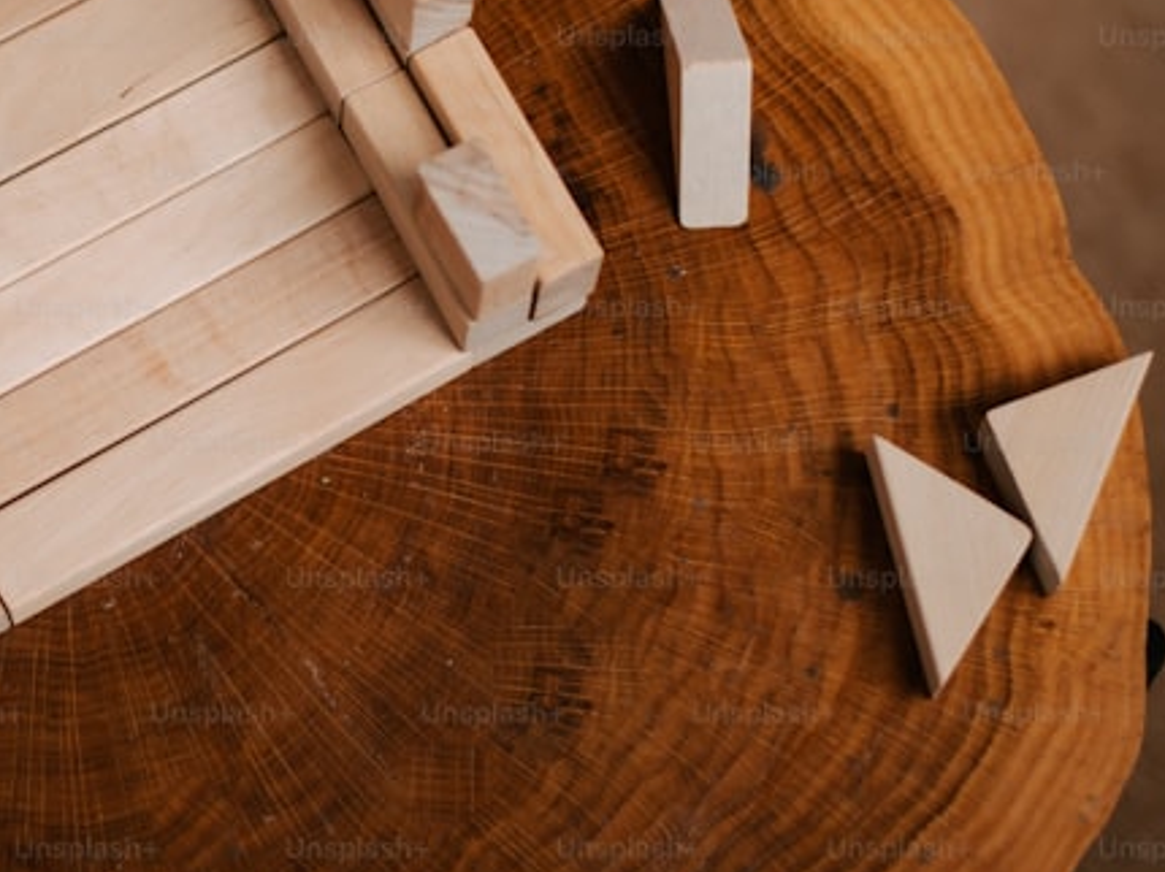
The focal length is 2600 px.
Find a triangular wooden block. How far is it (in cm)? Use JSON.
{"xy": [944, 553], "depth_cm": 59.0}
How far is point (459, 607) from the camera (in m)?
0.594
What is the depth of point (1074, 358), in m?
0.616
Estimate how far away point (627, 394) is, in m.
0.608
